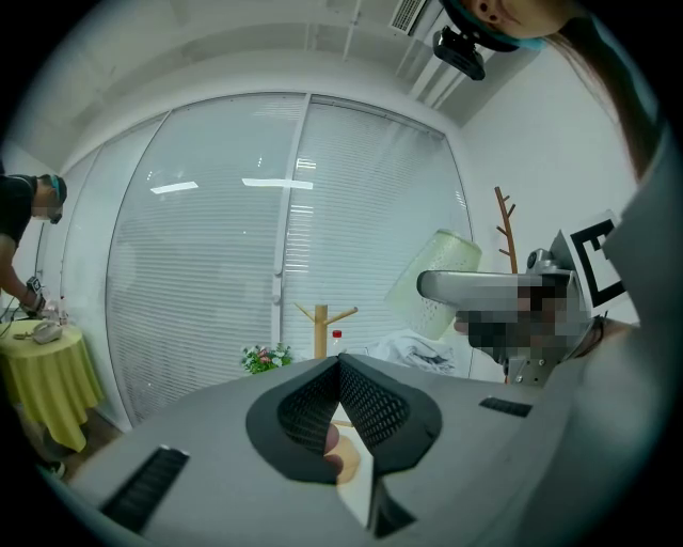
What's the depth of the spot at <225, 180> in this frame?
Estimated at 58.3 centimeters.
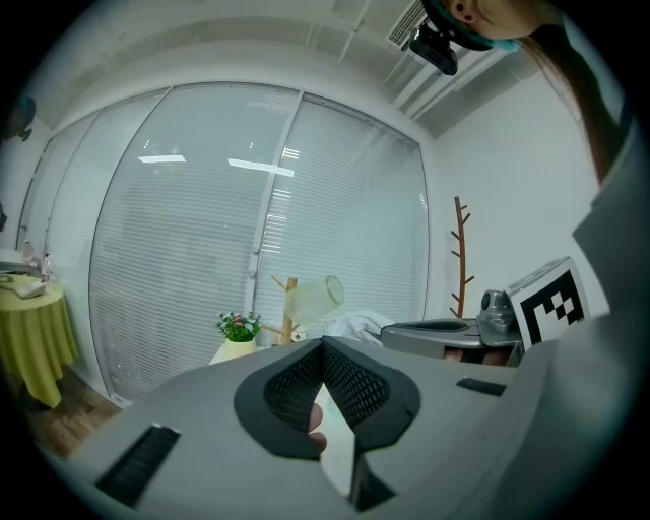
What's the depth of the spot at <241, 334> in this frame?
Estimated at 48.5 centimeters.
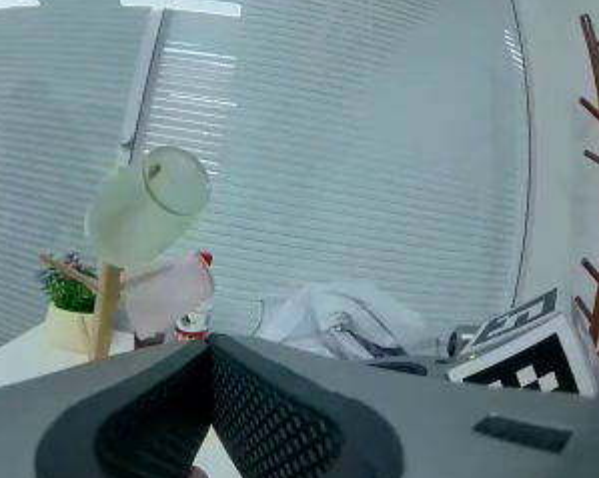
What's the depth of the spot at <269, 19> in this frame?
Estimated at 63.3 centimeters.
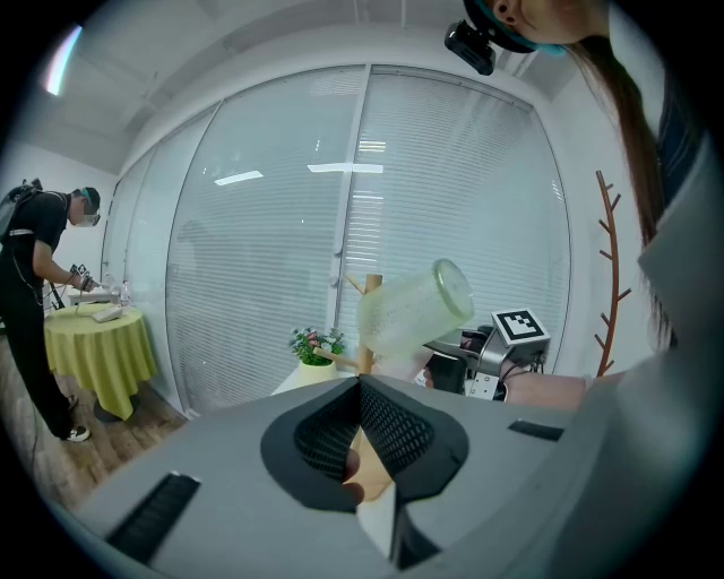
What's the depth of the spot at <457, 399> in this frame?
Estimated at 7.0 centimeters.
